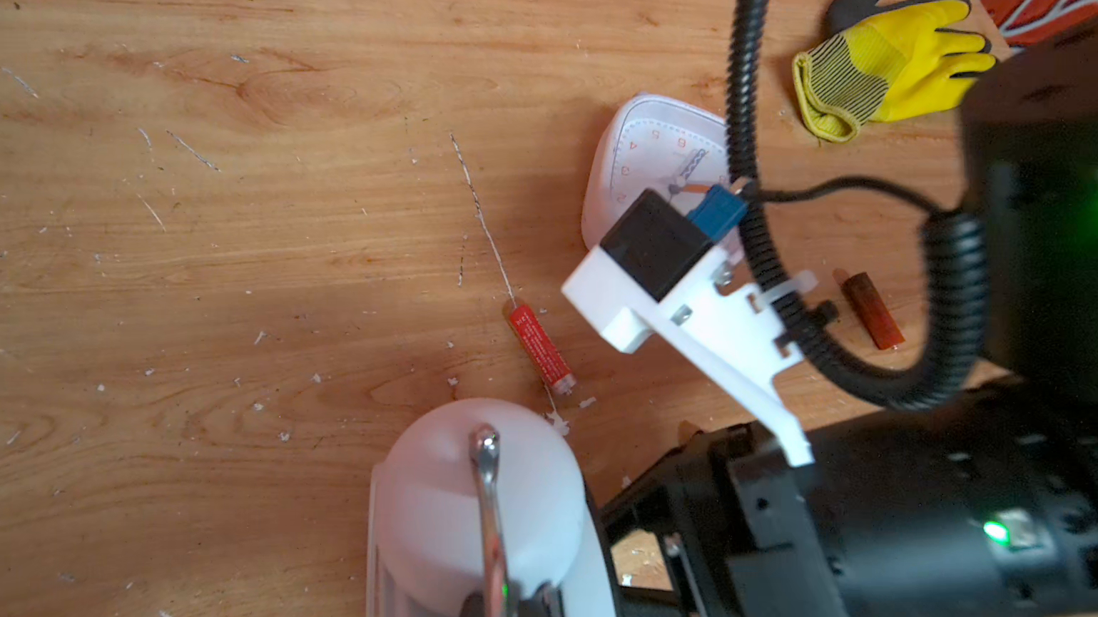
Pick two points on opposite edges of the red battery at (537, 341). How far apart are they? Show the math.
True size ≈ 5.3 cm
Endpoints: (514, 301), (567, 394)
Size in pixels = √((567 − 514)² + (394 − 301)²) = 107 px
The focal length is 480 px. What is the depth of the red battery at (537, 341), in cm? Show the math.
Distance from the camera = focal length × true size ÷ size in pixels = 480 × 5.3 ÷ 107 = 23.8 cm
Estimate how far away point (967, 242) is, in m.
0.10
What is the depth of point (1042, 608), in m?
0.11
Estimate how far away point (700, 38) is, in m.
0.37
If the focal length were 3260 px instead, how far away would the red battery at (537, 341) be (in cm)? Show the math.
Distance from the camera = focal length × true size ÷ size in pixels = 3260 × 5.3 ÷ 107 = 161.5 cm
